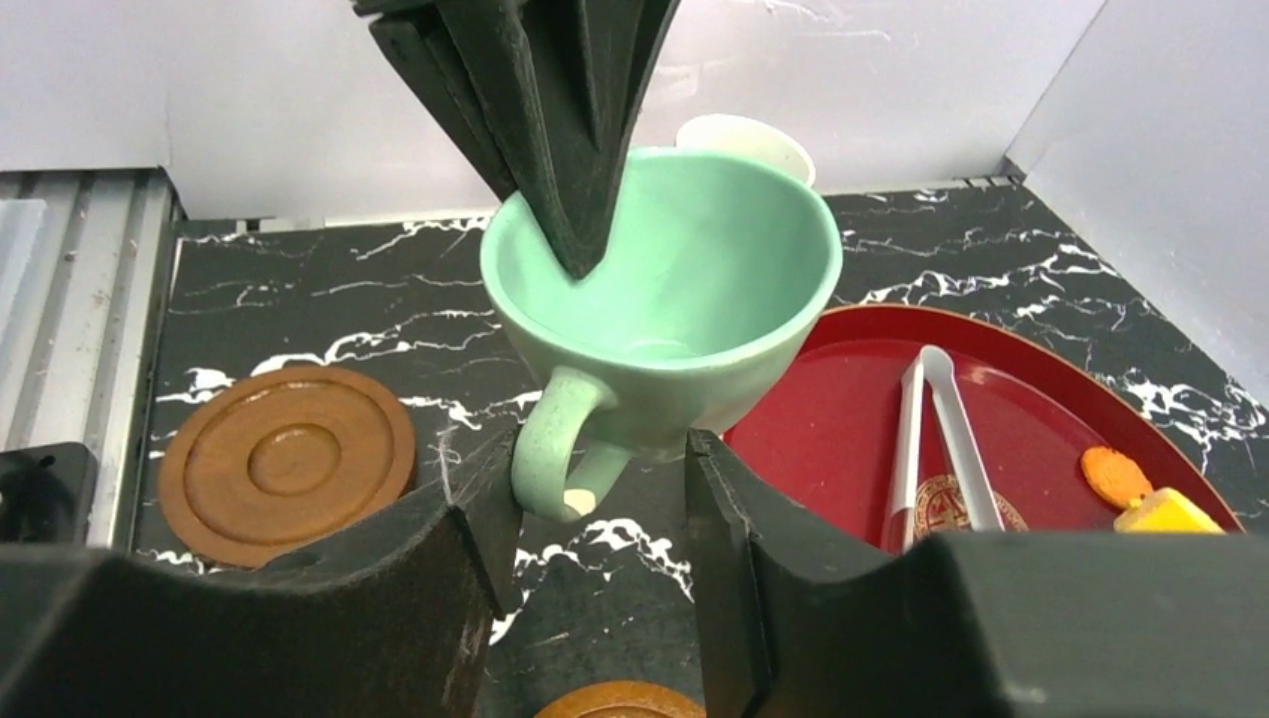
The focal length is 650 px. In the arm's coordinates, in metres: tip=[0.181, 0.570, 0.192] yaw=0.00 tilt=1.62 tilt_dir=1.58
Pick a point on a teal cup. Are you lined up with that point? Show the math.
Teal cup: pixel (659, 343)
Where the gripper would land if lowered vertically: (601, 442)
Gap right in the image ≈ 0.019 m
Gap up in the image ≈ 0.055 m
Image right, in the arm's axes = (cos(yaw), sin(yaw)) = (cos(0.00), sin(0.00)) = (1.000, 0.000)
Image up, in the arm's axes = (-sin(yaw), cos(yaw)) = (0.000, 1.000)
Move = gap right × image right + gap up × image up = 0.019 × (1.000, 0.000) + 0.055 × (0.000, 1.000) = (0.019, 0.055) m
Goal = tip + move = (0.181, 0.570) + (0.019, 0.055) = (0.200, 0.625) m
Length of the move = √(0.019² + 0.055²) = 0.058 m
Lined up (within 0.02 m)? 0.058 ≥ 0.02, so no
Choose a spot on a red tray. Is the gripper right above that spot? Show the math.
Red tray: pixel (817, 437)
Where the gripper would land if lowered vertically: (601, 442)
Gap right in the image ≈ 0.143 m
Gap up in the image ≈ 0.135 m
Image right, in the arm's axes = (cos(yaw), sin(yaw)) = (cos(0.00), sin(0.00)) = (1.000, 0.000)
Image up, in the arm's axes = (-sin(yaw), cos(yaw)) = (0.000, 1.000)
Move = gap right × image right + gap up × image up = 0.143 × (1.000, 0.000) + 0.135 × (0.000, 1.000) = (0.143, 0.135) m
Goal = tip + move = (0.181, 0.570) + (0.143, 0.135) = (0.324, 0.705) m
Length of the move = √(0.143² + 0.135²) = 0.197 m
Lined up (within 0.02 m)? 0.197 ≥ 0.02, so no
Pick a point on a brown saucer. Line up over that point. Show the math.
Brown saucer: pixel (288, 459)
Where the gripper would land if lowered vertically: (601, 442)
Gap right in the image ≈ -0.131 m
Gap up in the image ≈ 0.090 m (measured in the arm's xy plane; from this camera angle, the point appears below the landing spot)
Image right, in the arm's axes = (cos(yaw), sin(yaw)) = (cos(0.00), sin(0.00)) = (1.000, 0.000)
Image up, in the arm's axes = (-sin(yaw), cos(yaw)) = (0.000, 1.000)
Move = gap right × image right + gap up × image up = -0.131 × (1.000, 0.000) + 0.090 × (0.000, 1.000) = (-0.131, 0.090) m
Goal = tip + move = (0.181, 0.570) + (-0.131, 0.090) = (0.050, 0.660) m
Length of the move = √((-0.131)² + 0.090²) = 0.159 m
Lined up before moving (within 0.02 m)? 0.159 ≥ 0.02, so no
